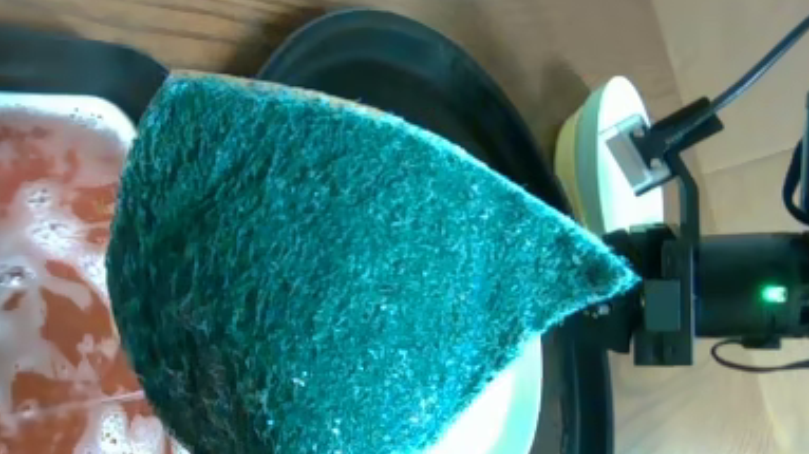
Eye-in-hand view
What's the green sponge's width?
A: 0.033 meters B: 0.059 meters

B

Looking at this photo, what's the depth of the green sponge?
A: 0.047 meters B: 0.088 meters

B

